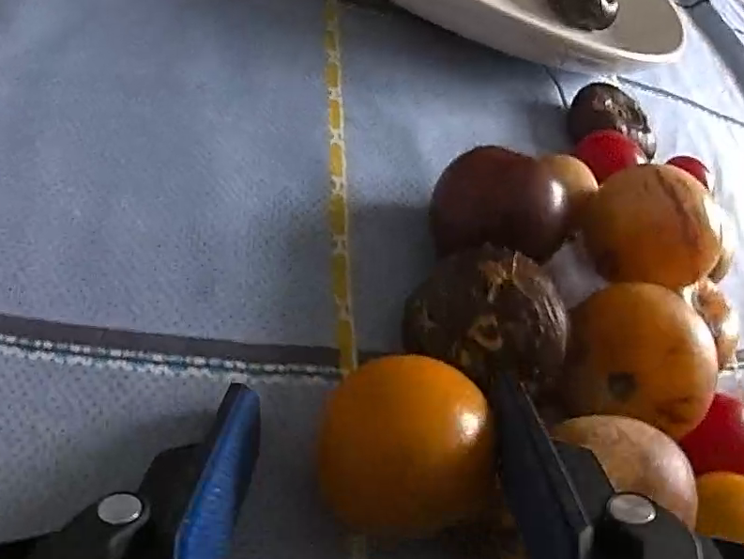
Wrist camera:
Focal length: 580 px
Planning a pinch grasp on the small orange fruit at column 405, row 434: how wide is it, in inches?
Just about 1.3 in.
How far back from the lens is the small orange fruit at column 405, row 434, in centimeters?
The small orange fruit at column 405, row 434 sits about 9.8 cm away.
